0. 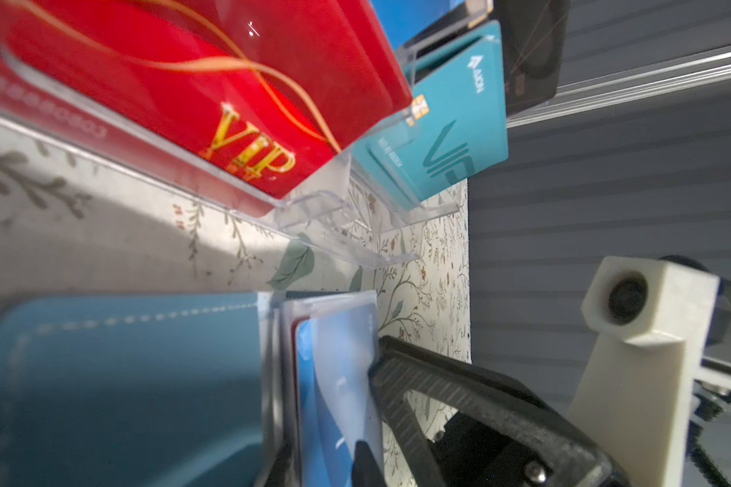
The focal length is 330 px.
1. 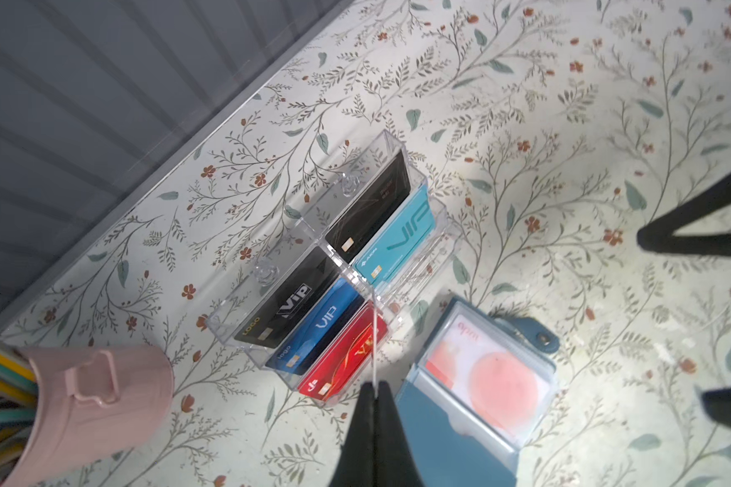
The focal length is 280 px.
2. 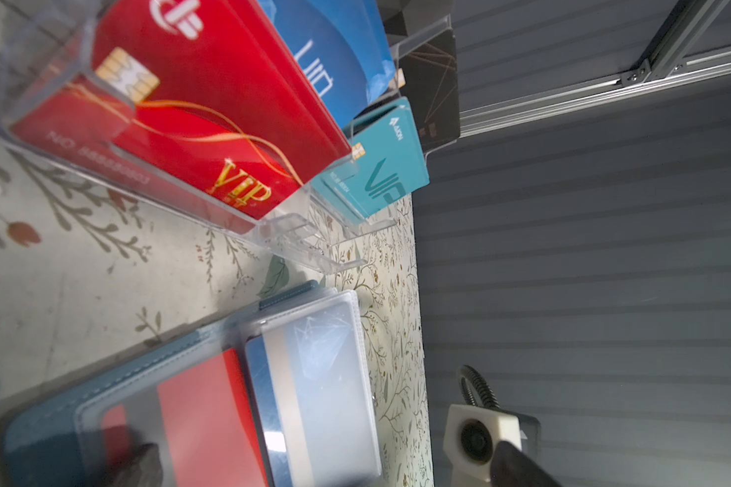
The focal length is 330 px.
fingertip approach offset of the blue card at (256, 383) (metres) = 0.04
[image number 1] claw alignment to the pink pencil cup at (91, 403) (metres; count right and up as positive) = [-0.21, -0.11]
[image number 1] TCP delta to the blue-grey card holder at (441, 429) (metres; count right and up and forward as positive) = [+0.05, -0.13, +0.07]
